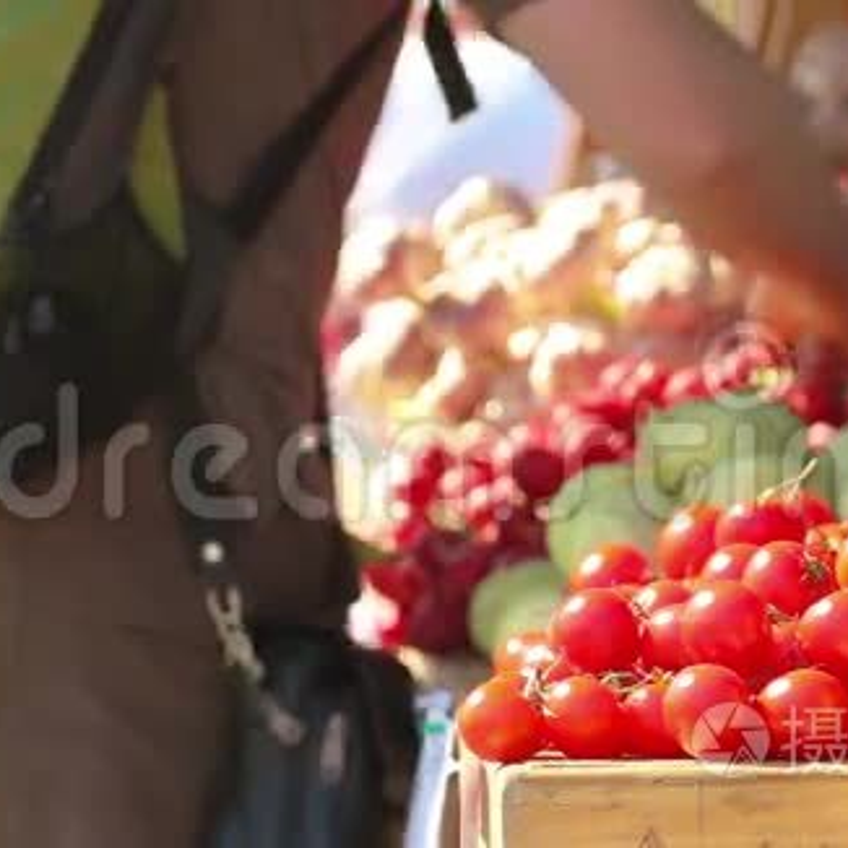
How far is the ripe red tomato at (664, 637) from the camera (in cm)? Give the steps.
Edges: (668, 605), (668, 671)
Real size ≈ 2.6 cm
Size in pixels = 671 − 605 = 66 px
Focal length ≈ 6710 px
Distance = focal length × real size ÷ size in pixels = 6710 × 2.6 ÷ 66 = 264.3 cm
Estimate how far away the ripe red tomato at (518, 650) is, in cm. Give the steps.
Edges: (491, 661), (550, 644)
Real size ≈ 2.5 cm
Size in pixels = √((550 − 491)² + (661 − 644)²) = 61 px
Distance = focal length × real size ÷ size in pixels = 6710 × 2.5 ÷ 61 = 275.0 cm
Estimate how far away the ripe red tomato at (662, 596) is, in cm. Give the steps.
Edges: (634, 606), (689, 585)
Real size ≈ 2.3 cm
Size in pixels = √((689 − 634)² + (606 − 585)²) = 59 px
Distance = focal length × real size ÷ size in pixels = 6710 × 2.3 ÷ 59 = 261.6 cm
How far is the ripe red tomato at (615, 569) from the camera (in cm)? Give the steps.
Edges: (570, 579), (651, 570)
Real size ≈ 3.3 cm
Size in pixels = √((651 − 570)² + (579 − 570)²) = 81 px
Distance = focal length × real size ÷ size in pixels = 6710 × 3.3 ÷ 81 = 273.4 cm
